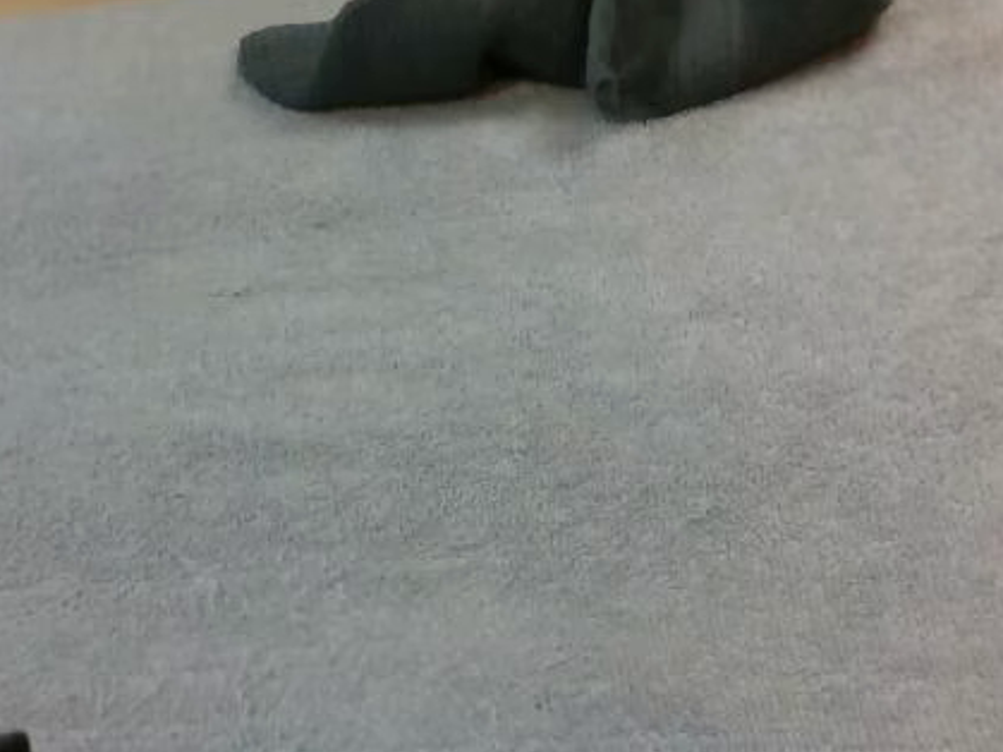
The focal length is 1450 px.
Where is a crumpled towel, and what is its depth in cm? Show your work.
Pixel: (606, 8)
Opposite edges: (336, 15), (879, 15)
Apparent size = 879 − 336 = 543 px
True size ≈ 20.7 cm
Distance from the camera = focal length × true size / apparent size = 1450 × 20.7 / 543 = 55.3 cm
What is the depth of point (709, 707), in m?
0.376
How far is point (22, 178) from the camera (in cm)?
59.9
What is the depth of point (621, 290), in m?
0.488
